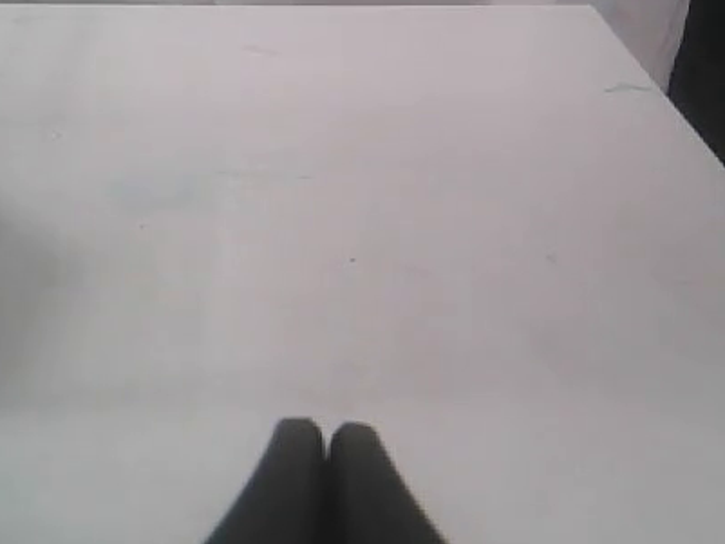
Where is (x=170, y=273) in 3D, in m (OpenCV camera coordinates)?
(-0.095, 0.001, 0.436)

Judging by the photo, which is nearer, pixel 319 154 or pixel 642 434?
pixel 642 434

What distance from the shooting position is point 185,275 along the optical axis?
43.5 centimetres

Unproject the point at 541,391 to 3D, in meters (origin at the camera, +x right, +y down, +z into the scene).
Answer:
(0.075, 0.050, 0.380)

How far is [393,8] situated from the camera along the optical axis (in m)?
0.726

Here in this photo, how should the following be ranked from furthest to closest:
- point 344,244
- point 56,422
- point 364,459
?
1. point 344,244
2. point 56,422
3. point 364,459

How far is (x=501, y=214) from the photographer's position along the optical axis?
487 millimetres

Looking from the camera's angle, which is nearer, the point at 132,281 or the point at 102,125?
the point at 132,281

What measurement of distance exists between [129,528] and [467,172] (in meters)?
0.291

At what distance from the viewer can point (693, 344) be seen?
1.336ft

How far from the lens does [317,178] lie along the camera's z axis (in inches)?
20.18

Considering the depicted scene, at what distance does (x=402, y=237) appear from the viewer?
46.7 centimetres

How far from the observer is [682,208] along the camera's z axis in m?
0.497

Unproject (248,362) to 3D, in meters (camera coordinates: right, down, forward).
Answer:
(-0.050, 0.039, 0.387)

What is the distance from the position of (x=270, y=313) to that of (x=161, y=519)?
0.394 feet

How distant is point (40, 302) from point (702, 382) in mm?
298

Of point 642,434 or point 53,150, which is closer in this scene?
point 642,434

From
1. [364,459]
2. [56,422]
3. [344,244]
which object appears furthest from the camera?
[344,244]

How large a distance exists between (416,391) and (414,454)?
0.035 meters

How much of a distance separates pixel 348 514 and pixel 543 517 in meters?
0.254

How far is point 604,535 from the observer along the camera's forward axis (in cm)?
32.2

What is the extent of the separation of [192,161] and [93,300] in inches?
5.32

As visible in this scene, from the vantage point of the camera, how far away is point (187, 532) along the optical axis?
1.037ft
